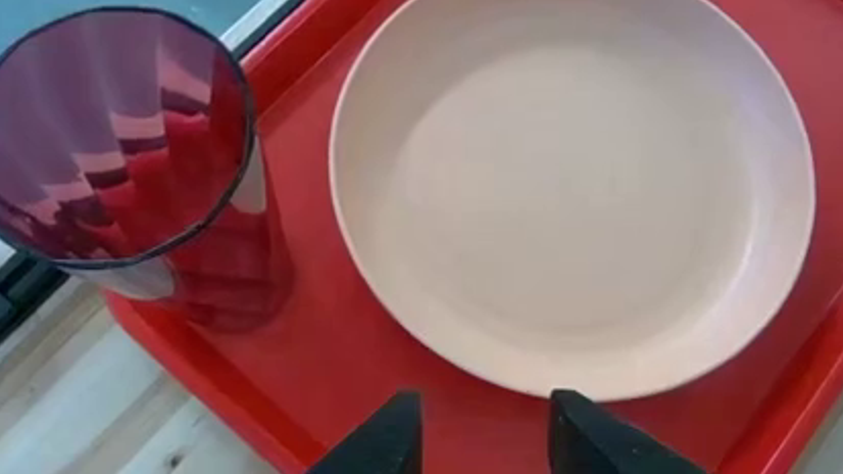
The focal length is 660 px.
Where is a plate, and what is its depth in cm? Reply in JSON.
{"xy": [572, 166], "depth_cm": 37.2}
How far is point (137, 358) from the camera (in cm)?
34.2
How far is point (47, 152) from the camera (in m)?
0.23
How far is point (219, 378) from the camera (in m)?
0.33
